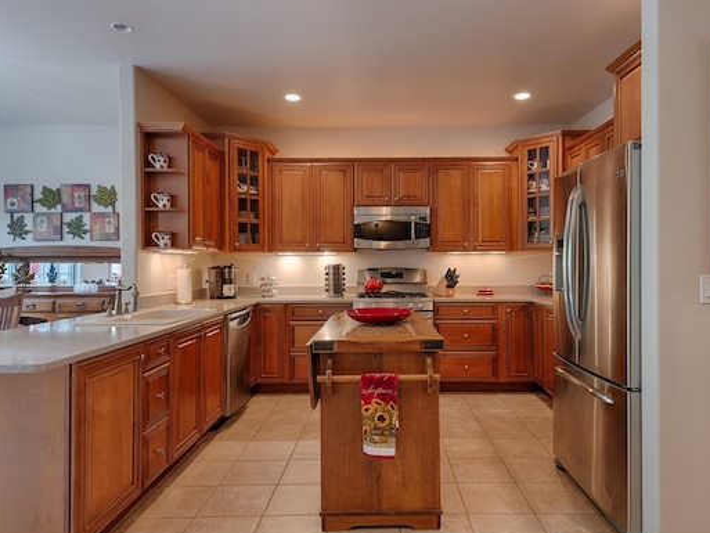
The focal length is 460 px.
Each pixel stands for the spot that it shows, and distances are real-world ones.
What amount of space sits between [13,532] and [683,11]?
3389mm

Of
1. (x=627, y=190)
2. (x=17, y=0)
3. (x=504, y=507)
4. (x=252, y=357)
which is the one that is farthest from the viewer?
(x=252, y=357)

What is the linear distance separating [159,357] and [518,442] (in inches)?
97.9

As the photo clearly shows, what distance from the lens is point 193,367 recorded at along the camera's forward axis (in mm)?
3141

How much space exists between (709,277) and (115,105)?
514 centimetres

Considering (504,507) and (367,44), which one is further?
(367,44)

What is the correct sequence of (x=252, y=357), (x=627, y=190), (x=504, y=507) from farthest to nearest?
(x=252, y=357)
(x=504, y=507)
(x=627, y=190)

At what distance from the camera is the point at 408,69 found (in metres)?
3.66

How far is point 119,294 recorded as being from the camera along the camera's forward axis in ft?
10.3

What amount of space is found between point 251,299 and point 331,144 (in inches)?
77.2

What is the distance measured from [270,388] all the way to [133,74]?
3064 mm

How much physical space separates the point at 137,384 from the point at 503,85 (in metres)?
3.60

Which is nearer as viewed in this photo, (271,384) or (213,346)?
(213,346)

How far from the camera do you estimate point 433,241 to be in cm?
492

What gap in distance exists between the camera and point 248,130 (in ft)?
17.3

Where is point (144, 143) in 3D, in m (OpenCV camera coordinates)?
(-1.67, -0.98, 3.75)

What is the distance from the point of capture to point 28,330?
2592 millimetres

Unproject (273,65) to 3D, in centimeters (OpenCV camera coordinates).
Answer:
(-63, -156, 363)

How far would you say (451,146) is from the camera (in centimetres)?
518

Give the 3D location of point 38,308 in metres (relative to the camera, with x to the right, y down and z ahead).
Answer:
(-3.26, 0.43, 4.87)

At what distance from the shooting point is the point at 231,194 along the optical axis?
183 inches

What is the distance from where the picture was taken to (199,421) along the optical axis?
324 cm

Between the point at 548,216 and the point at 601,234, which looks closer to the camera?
the point at 601,234
